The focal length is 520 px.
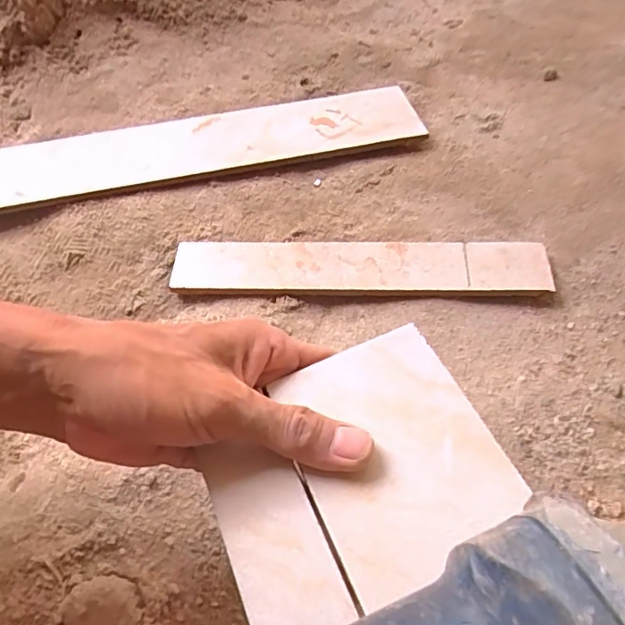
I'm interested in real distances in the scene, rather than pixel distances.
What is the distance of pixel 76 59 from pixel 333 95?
279 millimetres

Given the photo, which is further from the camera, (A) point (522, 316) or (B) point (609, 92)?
(B) point (609, 92)

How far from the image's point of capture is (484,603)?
12.7 cm

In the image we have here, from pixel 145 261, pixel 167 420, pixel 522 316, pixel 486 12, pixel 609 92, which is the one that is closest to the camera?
pixel 167 420

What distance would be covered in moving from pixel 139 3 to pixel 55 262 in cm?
34.7

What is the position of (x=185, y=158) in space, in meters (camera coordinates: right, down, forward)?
(-0.118, -0.143, 0.478)

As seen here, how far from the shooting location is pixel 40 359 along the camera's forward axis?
0.698 ft

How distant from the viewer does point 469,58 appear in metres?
0.58

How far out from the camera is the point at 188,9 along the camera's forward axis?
23.27 inches

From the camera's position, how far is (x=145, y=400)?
209mm

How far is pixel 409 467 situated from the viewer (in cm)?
22.8

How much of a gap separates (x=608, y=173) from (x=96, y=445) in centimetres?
44.3

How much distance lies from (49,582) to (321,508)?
0.18 meters

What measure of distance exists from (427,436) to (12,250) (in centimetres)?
37.6

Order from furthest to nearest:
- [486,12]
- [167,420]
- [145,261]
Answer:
[486,12] → [145,261] → [167,420]

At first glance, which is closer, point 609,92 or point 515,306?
point 515,306

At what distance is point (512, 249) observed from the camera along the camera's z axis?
385mm

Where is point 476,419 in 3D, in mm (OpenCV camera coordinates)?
(76, 50, 241)

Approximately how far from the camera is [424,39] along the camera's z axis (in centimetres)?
61.2

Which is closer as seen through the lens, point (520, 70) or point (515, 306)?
point (515, 306)

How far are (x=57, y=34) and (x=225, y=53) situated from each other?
17.9 cm

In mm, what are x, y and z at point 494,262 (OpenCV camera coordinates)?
(133, -37, 376)

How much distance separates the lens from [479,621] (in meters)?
0.13
